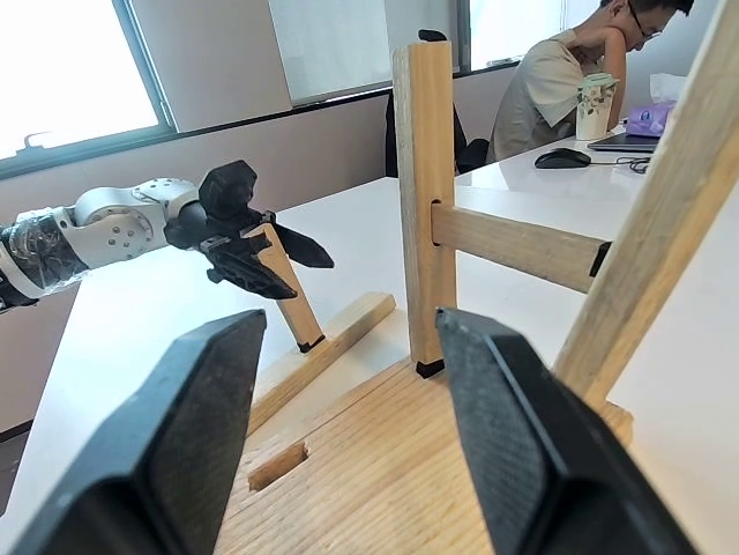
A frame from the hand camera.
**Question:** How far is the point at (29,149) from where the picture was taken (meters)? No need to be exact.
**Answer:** About 1.08 metres

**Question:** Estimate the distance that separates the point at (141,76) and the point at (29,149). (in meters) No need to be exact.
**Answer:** About 0.42 metres

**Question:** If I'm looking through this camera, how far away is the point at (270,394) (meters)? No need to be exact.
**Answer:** About 0.29 metres

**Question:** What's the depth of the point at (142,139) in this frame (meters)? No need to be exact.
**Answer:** About 1.20 metres

